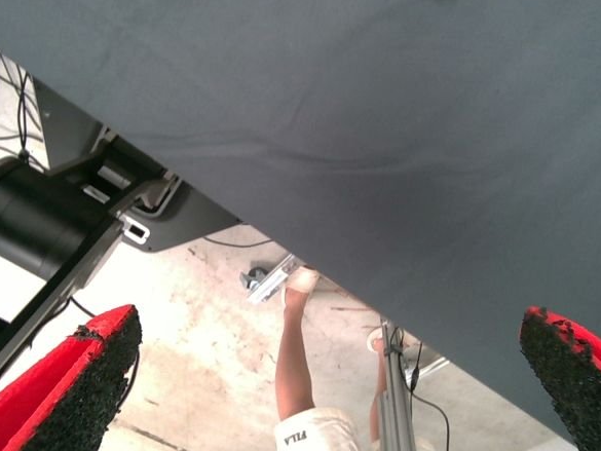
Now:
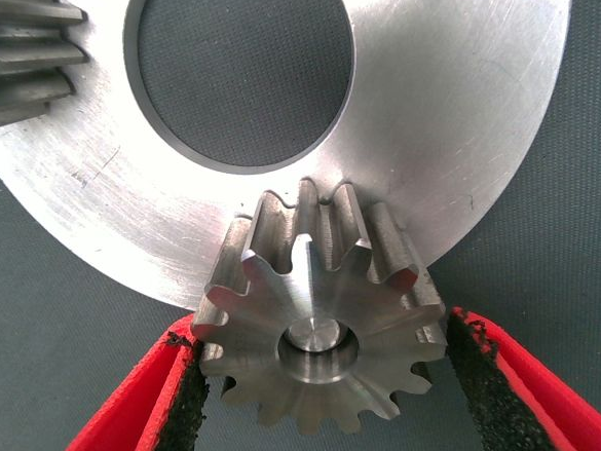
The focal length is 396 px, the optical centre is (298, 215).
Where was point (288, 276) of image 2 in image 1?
out of view
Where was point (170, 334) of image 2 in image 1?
on the gripper
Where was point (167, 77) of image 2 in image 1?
out of view
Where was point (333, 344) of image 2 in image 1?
out of view
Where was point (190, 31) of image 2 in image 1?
out of view
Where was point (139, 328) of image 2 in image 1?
out of view
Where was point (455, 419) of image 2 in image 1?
out of view
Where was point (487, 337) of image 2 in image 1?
on the gripper
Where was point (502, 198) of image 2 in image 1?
out of view
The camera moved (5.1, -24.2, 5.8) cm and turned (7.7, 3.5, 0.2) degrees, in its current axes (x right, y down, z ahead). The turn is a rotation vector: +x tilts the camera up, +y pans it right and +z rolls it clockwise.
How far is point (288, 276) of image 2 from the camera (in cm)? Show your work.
Match in image 1: out of view, so can't triangulate
Depth by eye ≈ 7.0 cm
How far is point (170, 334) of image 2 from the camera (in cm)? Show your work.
Match in image 1: it moves with the camera, so can't triangulate
Depth by eye ≈ 7.9 cm
